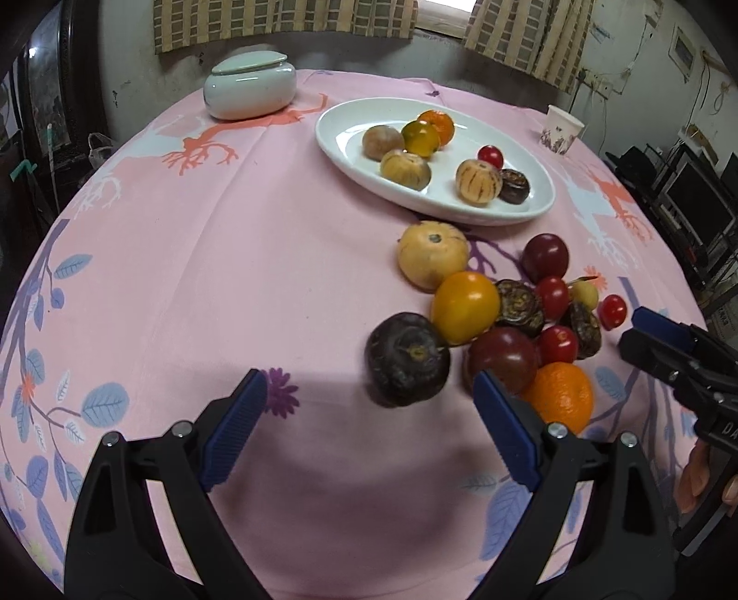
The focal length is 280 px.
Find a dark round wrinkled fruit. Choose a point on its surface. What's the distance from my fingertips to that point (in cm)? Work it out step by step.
Where the fingertips would meet: pixel (368, 367), depth ~ 13.1 cm
Dark round wrinkled fruit: pixel (408, 357), depth ~ 13.0 cm
Ahead = object depth - fingertip depth = 13.0 - 13.1 = -0.1 cm
Right of the fingertips ~ 1.9 cm
Down from the fingertips ~ -0.5 cm
Total distance = sqrt(ahead**2 + right**2 + down**2) = sqrt((-0.1)**2 + 1.9**2 + (-0.5)**2) = 2.0 cm
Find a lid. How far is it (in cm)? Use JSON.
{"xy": [231, 67], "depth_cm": 24.6}
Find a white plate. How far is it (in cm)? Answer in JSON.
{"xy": [342, 126], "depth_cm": 27.3}
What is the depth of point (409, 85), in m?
0.454
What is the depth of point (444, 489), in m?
0.114
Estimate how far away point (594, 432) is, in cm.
13.1
